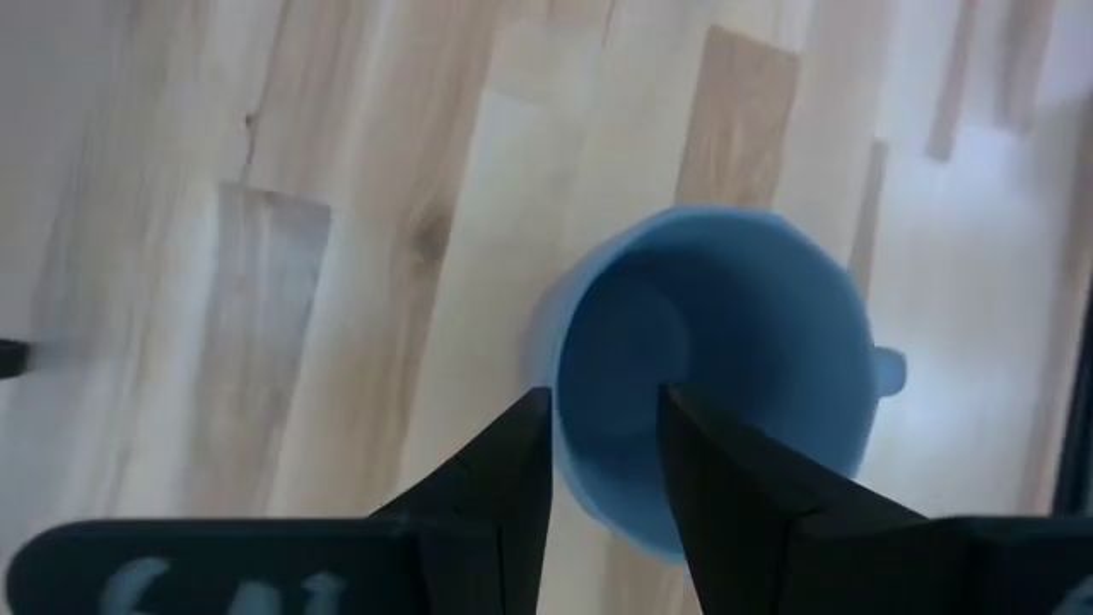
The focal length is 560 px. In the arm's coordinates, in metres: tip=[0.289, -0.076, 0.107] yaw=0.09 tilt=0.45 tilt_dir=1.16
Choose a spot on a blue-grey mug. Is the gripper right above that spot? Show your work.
Blue-grey mug: at (711, 304)
Going straight down, the gripper lands at: (506, 371)
Error right in the picture ~ 0.073 m
Error up in the picture ~ 0.027 m
Picture right, in the arm's axes = (cos(yaw), sin(yaw)) = (cos(0.09), sin(0.09)) = (0.996, 0.090)
Picture up, in the arm's axes = (-sin(yaw), cos(yaw)) = (-0.090, 0.996)
Move = error right * picture right + error up * picture up = 0.073 * (0.996, 0.090) + 0.027 * (-0.090, 0.996) = (0.070, 0.033) m
New position = tip + move = (0.289, -0.076) + (0.070, 0.033) = (0.359, -0.043) m
Distance to move = sqrt(0.070**2 + 0.033**2) = 0.077 m
Lined up (within 0.02 m)? 0.077 >= 0.02, so no
